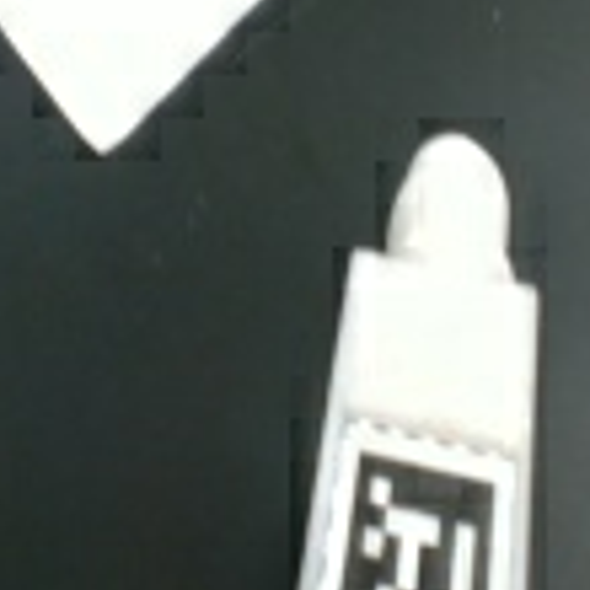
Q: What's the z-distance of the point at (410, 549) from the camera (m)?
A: 0.114 m
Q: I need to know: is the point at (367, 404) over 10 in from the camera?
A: no
